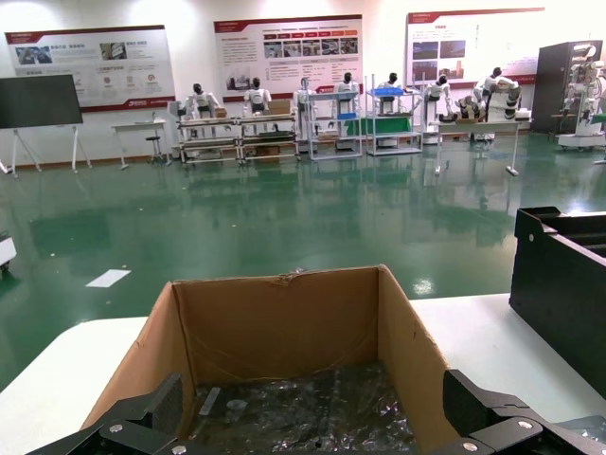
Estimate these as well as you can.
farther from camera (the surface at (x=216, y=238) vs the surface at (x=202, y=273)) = surface at (x=216, y=238)
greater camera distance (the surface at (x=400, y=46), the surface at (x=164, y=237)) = surface at (x=400, y=46)
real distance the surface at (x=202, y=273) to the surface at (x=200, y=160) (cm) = 461
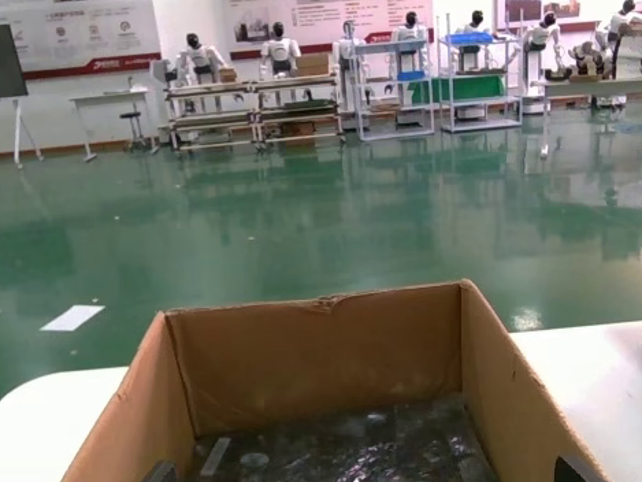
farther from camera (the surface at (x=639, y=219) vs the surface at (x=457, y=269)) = surface at (x=639, y=219)
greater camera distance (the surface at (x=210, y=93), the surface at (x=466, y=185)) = surface at (x=210, y=93)
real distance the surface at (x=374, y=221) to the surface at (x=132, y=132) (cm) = 482
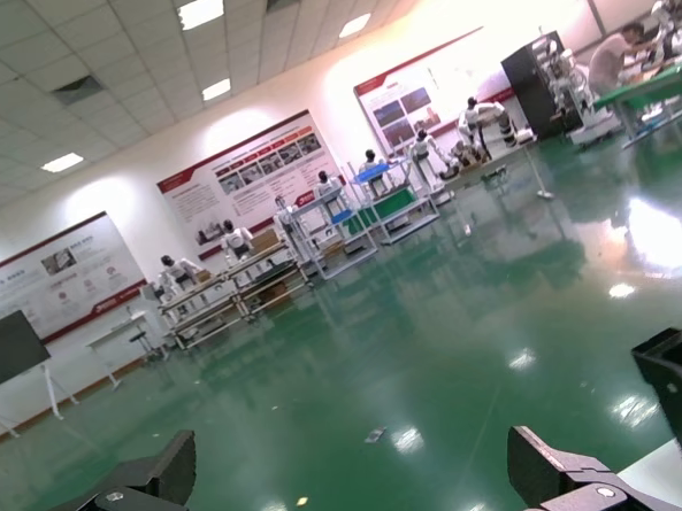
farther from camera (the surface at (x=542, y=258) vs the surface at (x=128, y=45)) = surface at (x=128, y=45)
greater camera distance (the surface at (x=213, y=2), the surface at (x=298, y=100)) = surface at (x=298, y=100)
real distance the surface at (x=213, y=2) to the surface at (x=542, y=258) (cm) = 416
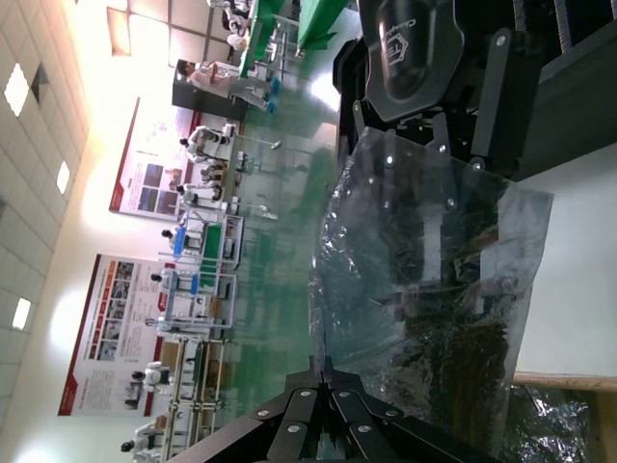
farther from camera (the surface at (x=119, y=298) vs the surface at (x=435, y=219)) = surface at (x=119, y=298)
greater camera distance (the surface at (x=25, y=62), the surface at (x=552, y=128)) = surface at (x=25, y=62)
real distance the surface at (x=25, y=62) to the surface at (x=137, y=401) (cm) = 560
